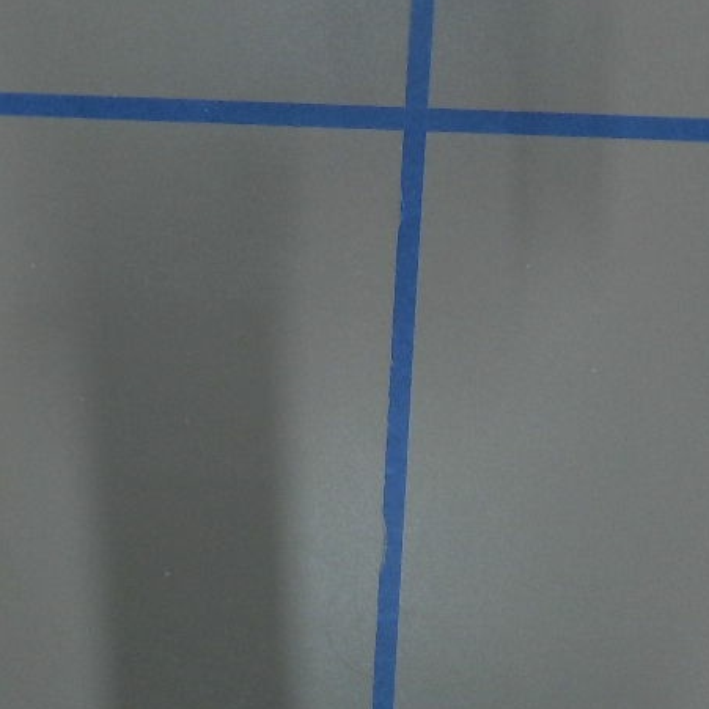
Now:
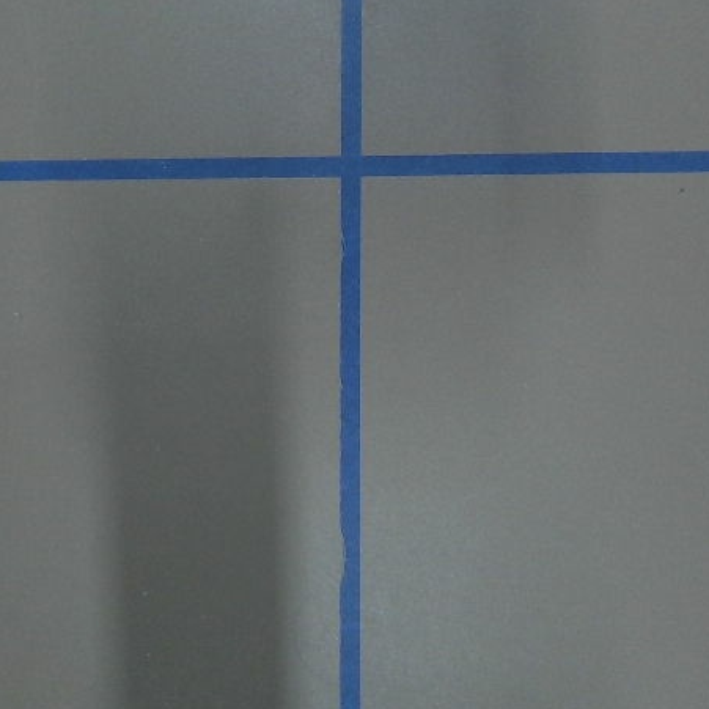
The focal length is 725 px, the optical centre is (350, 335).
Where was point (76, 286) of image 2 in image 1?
[101, 239]
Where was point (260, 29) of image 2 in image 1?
out of view
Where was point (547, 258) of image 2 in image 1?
[625, 233]
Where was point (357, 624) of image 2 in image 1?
[395, 615]
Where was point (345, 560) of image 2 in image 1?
[386, 548]
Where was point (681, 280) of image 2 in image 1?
out of view
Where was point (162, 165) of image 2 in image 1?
[203, 107]
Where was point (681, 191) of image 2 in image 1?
out of view
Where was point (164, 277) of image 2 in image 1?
[201, 233]
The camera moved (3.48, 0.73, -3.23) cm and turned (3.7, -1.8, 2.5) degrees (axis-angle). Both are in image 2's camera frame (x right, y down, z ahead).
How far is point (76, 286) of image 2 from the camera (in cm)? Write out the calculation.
In image 1: (101, 239)
Lens distortion: small
Without the rotation = (101, 239) rotated by (-3.7, 1.8, -2.5) degrees = (125, 297)
Parallax in x = 125 - 76 = 49 px
Pixels from centre = 125 - 350 = -225 px
Depth = (focal length * move right - pixels from centre * move ahead) / parallax = (725 * 3.48 - (-225) * (-3.23)) / 49 = (2523 - 726.75) / 49 = 1796.25 / 49 = 36.7 cm
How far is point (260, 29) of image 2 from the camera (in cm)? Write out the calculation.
In image 1: out of view, so can't triangulate
Depth: about 35.8 cm
